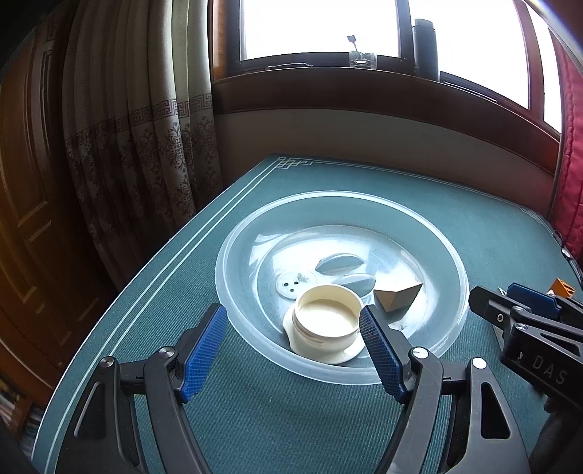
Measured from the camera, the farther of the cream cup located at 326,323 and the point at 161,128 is the point at 161,128.
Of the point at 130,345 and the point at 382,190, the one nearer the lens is the point at 130,345.
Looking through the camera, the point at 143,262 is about 0.807 metres away.
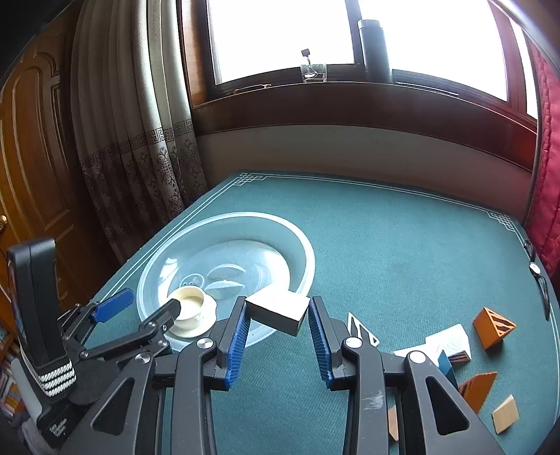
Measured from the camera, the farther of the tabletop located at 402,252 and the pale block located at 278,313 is the tabletop.
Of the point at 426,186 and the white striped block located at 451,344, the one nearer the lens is the white striped block located at 451,344.
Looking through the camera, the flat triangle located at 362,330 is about 0.163 metres away.
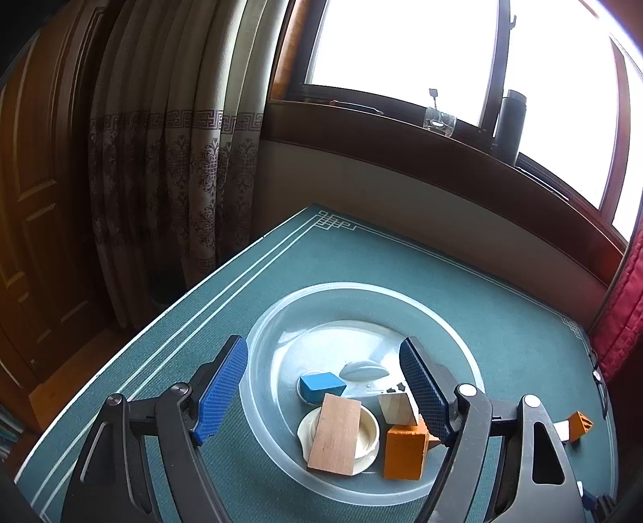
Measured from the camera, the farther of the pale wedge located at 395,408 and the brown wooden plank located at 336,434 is the pale wedge.
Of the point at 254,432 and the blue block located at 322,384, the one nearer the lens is the point at 254,432.
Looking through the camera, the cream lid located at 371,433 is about 0.147 metres away.
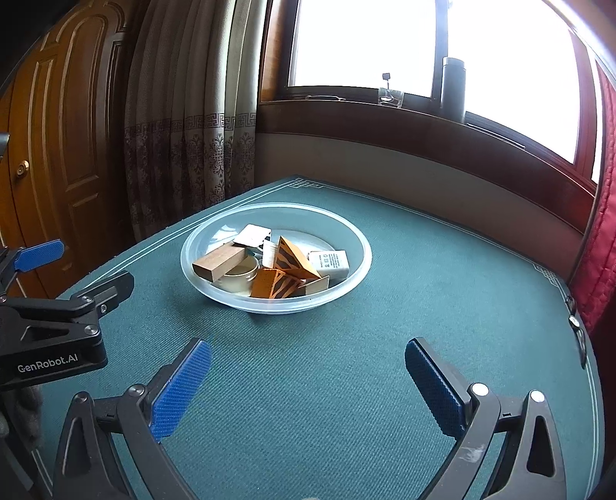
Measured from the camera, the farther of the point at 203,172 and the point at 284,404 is the point at 203,172.
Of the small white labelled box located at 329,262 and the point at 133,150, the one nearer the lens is the small white labelled box located at 329,262.
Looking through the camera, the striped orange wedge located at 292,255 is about 0.225 metres away.
